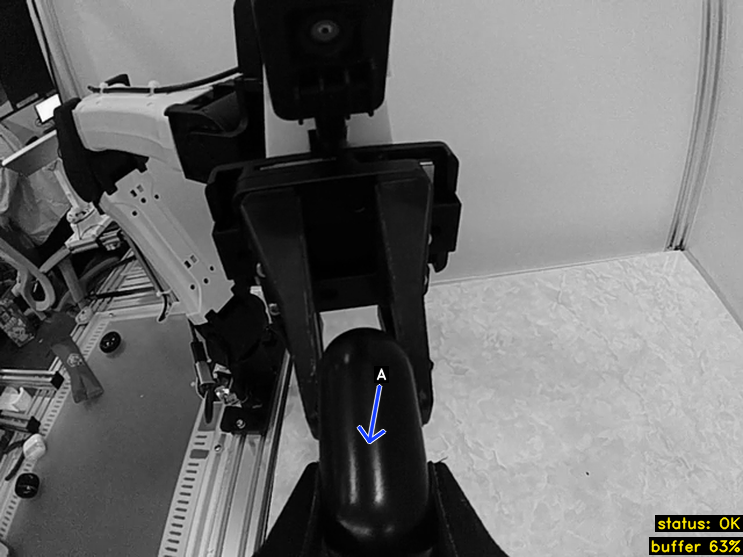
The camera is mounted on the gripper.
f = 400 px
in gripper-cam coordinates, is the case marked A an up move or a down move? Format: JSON {"result": "up"}
